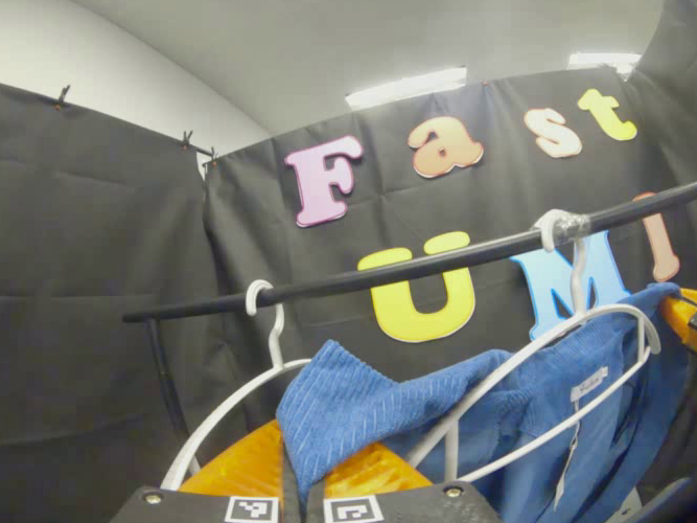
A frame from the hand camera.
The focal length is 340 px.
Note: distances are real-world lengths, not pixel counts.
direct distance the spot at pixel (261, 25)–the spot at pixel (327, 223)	1931 millimeters.
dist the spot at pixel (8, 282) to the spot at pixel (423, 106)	1464 millimeters.
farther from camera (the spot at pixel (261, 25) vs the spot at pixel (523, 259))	The spot at pixel (261, 25).
